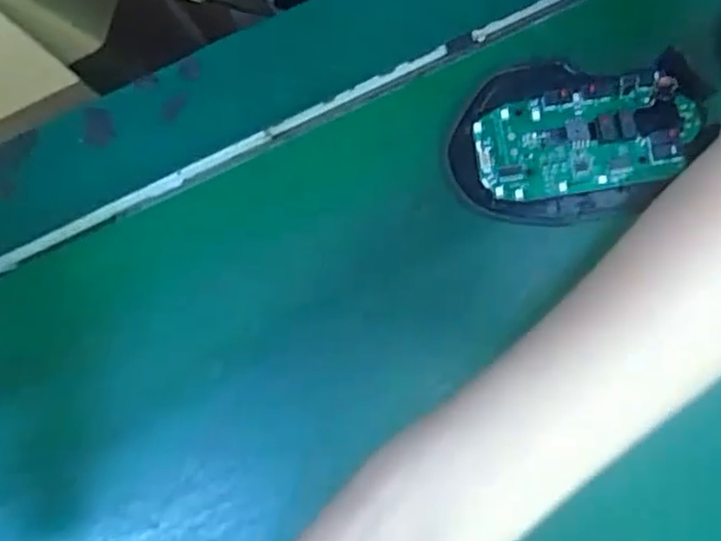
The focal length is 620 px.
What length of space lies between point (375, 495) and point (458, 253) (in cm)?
11.3

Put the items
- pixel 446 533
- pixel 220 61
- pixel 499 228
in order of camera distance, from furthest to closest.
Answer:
pixel 220 61, pixel 499 228, pixel 446 533

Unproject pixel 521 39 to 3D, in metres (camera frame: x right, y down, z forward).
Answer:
(0.075, -0.108, 0.275)

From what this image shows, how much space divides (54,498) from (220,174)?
149 mm

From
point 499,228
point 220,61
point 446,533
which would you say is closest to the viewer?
point 446,533

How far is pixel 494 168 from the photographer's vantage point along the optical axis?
26.0 cm

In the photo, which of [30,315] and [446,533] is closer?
[446,533]

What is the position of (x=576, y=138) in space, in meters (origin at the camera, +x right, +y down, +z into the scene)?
(0.092, -0.057, 0.251)

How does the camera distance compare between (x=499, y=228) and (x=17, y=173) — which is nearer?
(x=499, y=228)

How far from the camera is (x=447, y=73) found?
0.916ft

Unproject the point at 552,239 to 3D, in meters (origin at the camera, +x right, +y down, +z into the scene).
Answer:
(0.083, -0.014, 0.259)

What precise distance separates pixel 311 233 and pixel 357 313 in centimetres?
4.1

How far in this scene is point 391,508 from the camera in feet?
0.632

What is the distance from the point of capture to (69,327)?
12.51 inches

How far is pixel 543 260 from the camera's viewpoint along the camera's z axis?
25.9 cm

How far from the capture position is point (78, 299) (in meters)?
0.319

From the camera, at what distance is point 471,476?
0.613 ft

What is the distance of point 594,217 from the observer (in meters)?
0.251

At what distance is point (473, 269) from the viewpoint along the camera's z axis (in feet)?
0.890

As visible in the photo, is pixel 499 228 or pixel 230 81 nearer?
pixel 499 228

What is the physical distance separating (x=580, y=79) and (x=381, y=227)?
0.109 metres

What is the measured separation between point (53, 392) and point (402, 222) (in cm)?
16.9

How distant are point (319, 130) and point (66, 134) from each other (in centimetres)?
11.3
